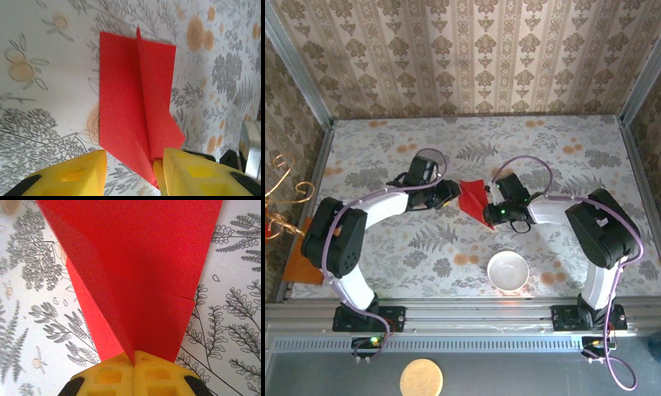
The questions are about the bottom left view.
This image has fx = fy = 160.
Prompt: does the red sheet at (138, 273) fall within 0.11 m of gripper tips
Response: Yes.

